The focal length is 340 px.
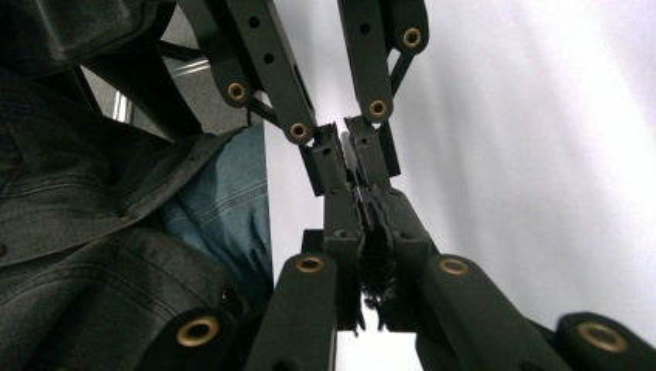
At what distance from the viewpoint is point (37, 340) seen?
231 millimetres

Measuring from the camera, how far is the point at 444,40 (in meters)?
0.262

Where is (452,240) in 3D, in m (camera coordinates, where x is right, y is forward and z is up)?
(0.078, 0.210, -0.035)

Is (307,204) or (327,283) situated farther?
(307,204)

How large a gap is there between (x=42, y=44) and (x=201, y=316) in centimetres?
37.6

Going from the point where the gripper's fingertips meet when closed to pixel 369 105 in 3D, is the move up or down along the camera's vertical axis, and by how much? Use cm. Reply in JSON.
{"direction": "up", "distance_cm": 2.9}

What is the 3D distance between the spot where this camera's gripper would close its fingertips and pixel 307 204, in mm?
134

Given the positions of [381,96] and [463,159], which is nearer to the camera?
[381,96]

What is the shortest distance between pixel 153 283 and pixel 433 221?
24.0cm

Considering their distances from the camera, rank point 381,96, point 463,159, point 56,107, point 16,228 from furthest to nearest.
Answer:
point 56,107
point 16,228
point 463,159
point 381,96

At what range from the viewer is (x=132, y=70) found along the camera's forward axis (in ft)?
1.240

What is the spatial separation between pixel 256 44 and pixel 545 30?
24.9 cm

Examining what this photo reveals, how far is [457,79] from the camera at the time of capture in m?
0.248

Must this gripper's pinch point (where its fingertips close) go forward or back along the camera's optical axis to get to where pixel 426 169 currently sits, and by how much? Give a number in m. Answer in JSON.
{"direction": "forward", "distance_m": 0.118}

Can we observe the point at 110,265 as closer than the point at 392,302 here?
No

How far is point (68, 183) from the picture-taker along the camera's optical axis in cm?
29.1

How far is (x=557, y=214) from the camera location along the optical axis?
0.200 meters

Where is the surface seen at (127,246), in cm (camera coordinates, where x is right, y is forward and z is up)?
(-17.4, 29.2, -5.4)

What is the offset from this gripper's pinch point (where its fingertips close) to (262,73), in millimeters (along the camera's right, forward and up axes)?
(-26, -23, 36)

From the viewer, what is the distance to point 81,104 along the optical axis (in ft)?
1.211

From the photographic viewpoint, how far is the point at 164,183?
1.130 feet

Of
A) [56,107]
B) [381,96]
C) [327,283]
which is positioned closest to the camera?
[327,283]

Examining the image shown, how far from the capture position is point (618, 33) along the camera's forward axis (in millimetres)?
229

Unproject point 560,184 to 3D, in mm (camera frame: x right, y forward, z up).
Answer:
(143, 205, 0)

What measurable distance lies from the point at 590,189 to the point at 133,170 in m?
0.396

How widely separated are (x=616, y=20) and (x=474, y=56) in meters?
0.094

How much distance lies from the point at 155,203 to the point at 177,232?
1.49 inches
